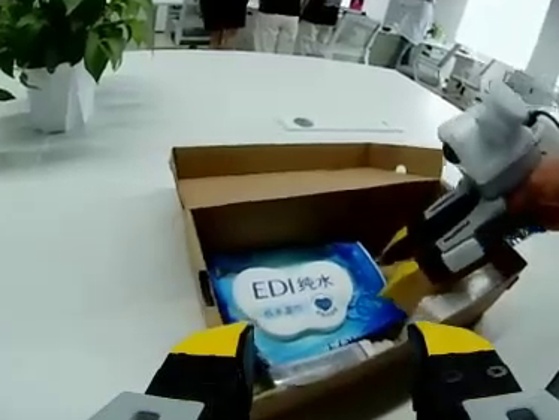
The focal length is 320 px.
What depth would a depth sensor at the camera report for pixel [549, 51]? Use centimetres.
about 310.0 cm
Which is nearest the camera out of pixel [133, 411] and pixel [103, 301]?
pixel [133, 411]
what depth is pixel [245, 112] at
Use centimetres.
about 61.4 cm
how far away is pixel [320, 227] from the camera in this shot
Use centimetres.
about 31.2 cm
